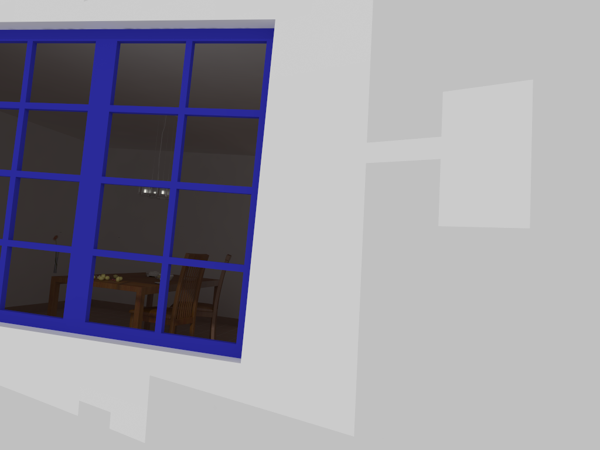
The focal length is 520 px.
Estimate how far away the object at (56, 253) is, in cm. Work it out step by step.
Edges: (56, 235), (56, 272)
Actual size ≈ 36.4 cm
Apparent size = 272 - 235 = 37 px
Distance from the camera = focal length × actual size / apparent size = 520 × 36.4 / 37 = 511.6 cm
